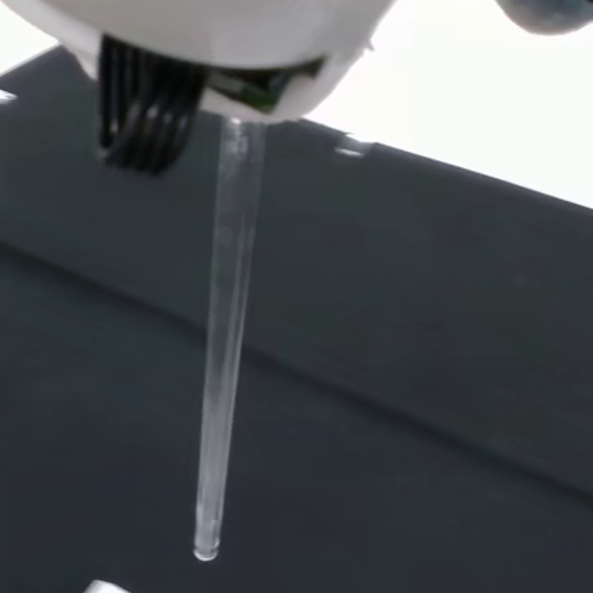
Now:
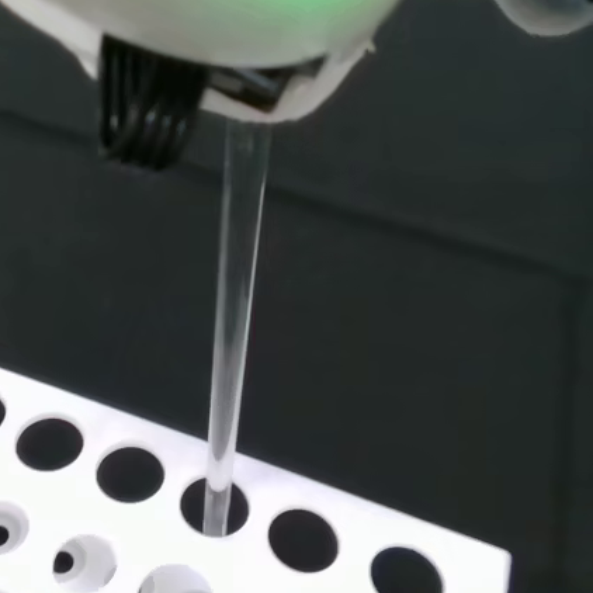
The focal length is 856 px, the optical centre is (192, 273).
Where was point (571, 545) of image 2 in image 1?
out of view
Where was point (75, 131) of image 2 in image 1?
[253, 346]
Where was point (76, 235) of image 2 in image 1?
[258, 462]
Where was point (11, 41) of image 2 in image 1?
[192, 246]
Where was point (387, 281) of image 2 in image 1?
[571, 553]
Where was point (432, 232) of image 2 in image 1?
out of view
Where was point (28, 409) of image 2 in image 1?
out of view
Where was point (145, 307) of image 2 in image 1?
[329, 553]
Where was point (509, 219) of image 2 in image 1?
out of view
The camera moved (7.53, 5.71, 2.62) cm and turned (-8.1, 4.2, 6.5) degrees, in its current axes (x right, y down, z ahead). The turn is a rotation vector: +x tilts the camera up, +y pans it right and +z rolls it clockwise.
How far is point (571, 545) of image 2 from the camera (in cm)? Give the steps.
Same point in image 1: out of view, so can't triangulate
Depth by eye ≈ 36.8 cm
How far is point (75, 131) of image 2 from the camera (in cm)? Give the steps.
Same point in image 1: (253, 346)
Lens distortion: small
Corrected for the turn = (253, 346) rotated by (8.1, -4.2, -6.5) degrees = (191, 221)
Shift in x = 191 − 75 = 116 px
Pixels from centre = 191 − 192 = -1 px
Depth = (focal length × move right − pixels from centre × move ahead) ÷ shift = (856 × 7.53 − (-1) × 2.62) ÷ 116 = (6445.68 − (-2.62)) ÷ 116 = 6448.3 ÷ 116 = 55.6 cm
